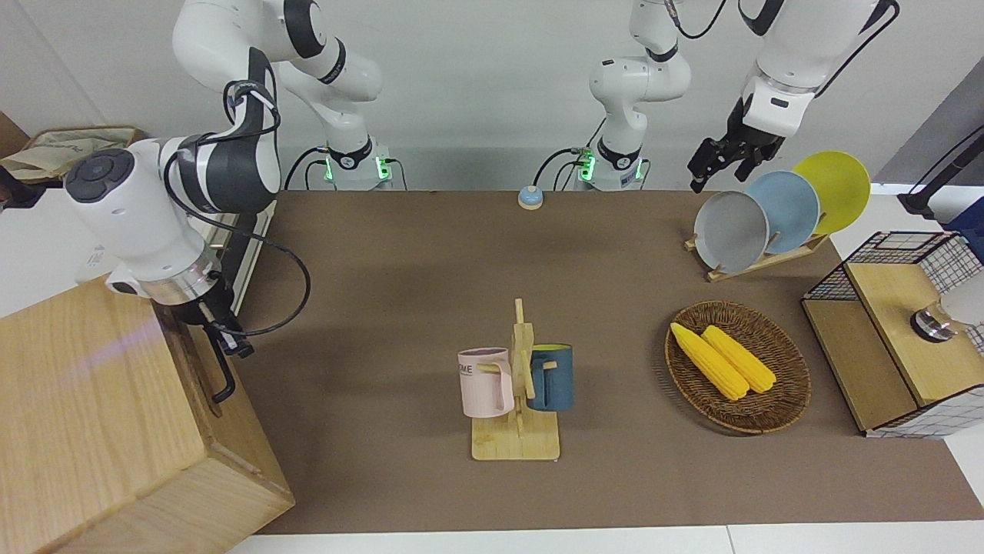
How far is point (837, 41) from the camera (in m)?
0.546
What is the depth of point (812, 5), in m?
0.534
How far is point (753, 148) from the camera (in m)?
0.721
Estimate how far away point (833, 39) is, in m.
0.545
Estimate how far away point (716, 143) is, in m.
0.705
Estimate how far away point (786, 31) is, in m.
0.569
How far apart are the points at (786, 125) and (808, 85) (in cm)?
5.8
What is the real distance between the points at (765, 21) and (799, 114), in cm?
12.6
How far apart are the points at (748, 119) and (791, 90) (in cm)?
6.2
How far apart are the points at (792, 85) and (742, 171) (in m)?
0.214
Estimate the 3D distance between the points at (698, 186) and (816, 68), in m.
0.230
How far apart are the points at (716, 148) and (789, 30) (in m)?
0.171
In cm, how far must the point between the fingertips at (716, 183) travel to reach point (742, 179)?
4.5
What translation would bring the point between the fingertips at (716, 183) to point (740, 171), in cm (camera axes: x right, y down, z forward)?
4.1, -2.0, 0.0
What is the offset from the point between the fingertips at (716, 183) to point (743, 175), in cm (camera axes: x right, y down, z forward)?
4.3, -1.3, -0.6
